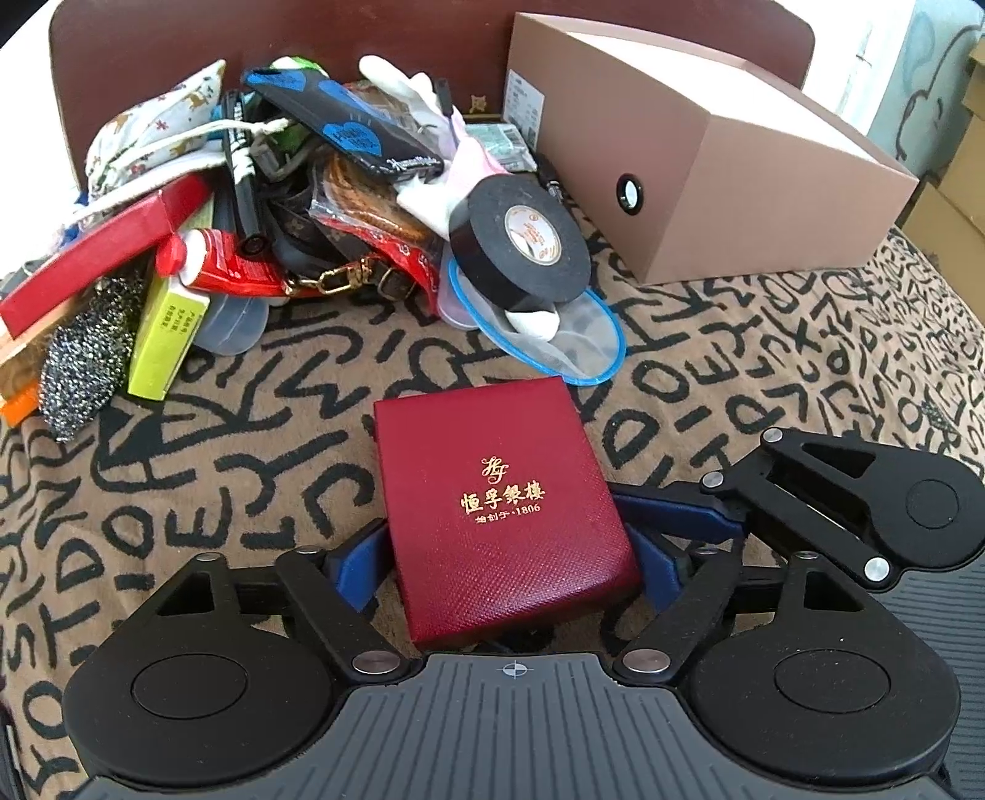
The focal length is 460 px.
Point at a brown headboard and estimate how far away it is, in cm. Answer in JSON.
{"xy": [470, 34], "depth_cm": 30.4}
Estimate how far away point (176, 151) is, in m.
0.193
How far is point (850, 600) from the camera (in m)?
0.065
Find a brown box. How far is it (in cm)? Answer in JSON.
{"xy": [754, 179], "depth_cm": 20.9}
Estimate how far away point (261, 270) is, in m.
0.180
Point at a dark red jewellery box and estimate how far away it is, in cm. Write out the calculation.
Pixel: (508, 532)
Edges: (390, 529), (606, 484)
Size in pixels = √((606 - 390)² + (529 - 484)²) = 221 px
Actual size ≈ 6.4 cm
Distance = focal length × actual size / size in pixels = 460 × 6.4 / 221 = 13.3 cm
